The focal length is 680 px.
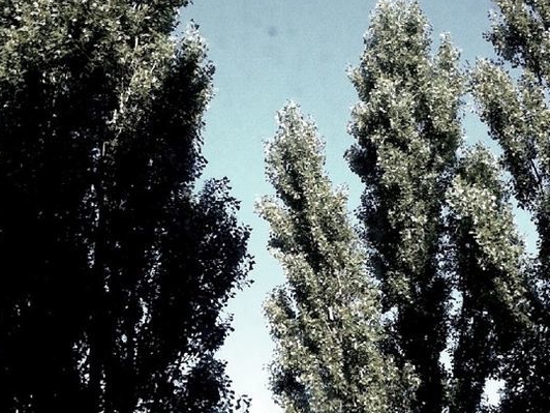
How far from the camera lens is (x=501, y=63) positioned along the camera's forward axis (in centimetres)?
1455

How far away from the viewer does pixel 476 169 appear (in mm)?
13908

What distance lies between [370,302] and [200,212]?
4102 millimetres

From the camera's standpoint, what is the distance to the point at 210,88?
12.6 meters

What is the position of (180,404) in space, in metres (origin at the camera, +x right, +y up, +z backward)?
(-1.41, -2.98, -10.01)

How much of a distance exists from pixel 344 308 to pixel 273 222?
268 centimetres

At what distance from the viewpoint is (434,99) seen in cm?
1488

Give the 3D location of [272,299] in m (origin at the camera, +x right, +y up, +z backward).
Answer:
(-0.04, -2.03, -14.55)

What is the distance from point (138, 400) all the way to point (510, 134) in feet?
28.6

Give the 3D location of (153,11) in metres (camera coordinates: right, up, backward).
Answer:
(-2.14, 3.43, -12.66)

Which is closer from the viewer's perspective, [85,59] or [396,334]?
[85,59]

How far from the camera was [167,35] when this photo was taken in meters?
12.6

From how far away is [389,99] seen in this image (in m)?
15.0

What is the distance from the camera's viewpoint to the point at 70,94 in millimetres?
10895

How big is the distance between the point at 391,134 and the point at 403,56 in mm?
2077

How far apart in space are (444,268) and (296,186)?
12.5 ft

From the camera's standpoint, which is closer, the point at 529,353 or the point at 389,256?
the point at 529,353

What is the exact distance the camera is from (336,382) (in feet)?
42.2

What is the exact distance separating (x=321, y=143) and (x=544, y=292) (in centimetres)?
604

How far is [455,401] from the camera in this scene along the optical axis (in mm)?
12383
